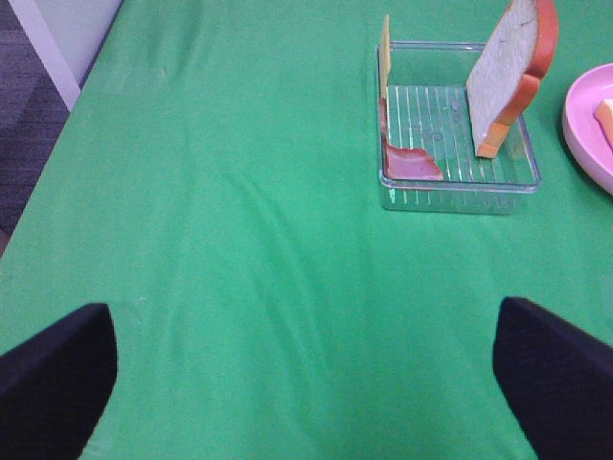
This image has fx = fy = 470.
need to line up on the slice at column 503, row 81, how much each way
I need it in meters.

0.186 right / 0.027 up

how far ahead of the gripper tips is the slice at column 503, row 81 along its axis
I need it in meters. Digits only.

0.343

